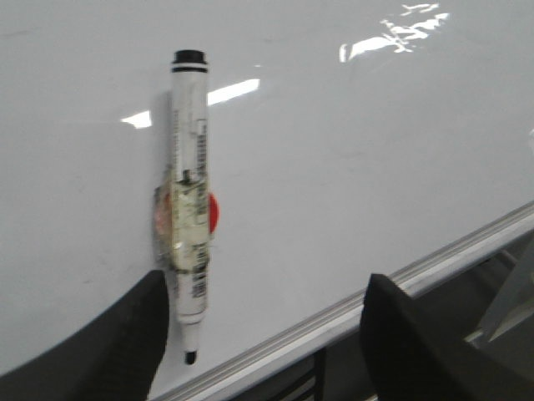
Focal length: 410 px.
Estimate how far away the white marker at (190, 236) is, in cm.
18.2
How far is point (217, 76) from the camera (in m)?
0.204
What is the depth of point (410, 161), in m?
0.252
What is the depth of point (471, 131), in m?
0.266
